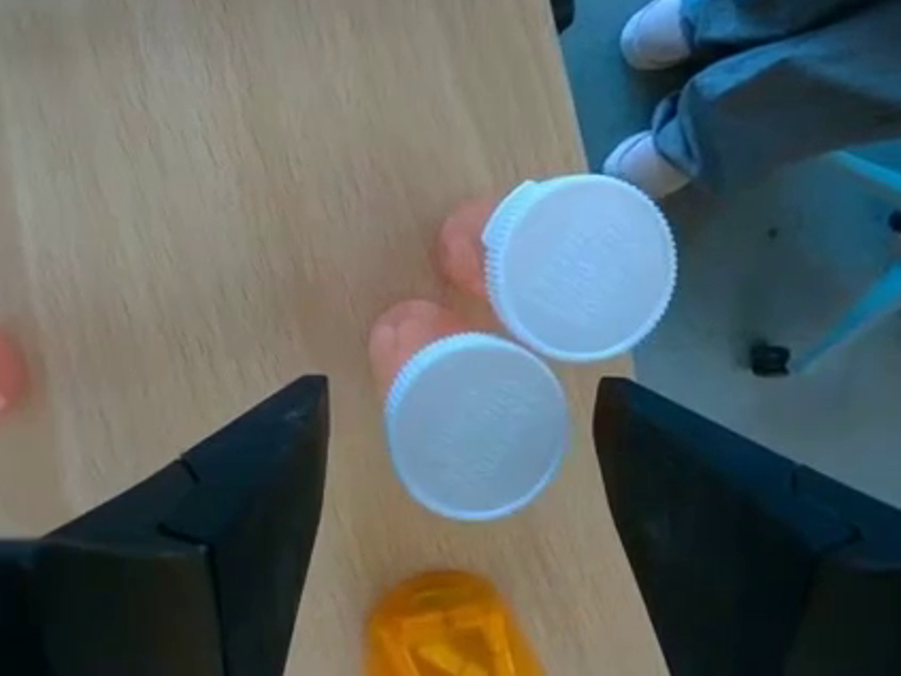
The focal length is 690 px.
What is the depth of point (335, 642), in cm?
16.4
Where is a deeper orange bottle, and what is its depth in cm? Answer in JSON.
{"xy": [446, 630], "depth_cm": 15.4}
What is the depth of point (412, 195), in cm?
15.2
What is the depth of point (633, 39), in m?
1.09
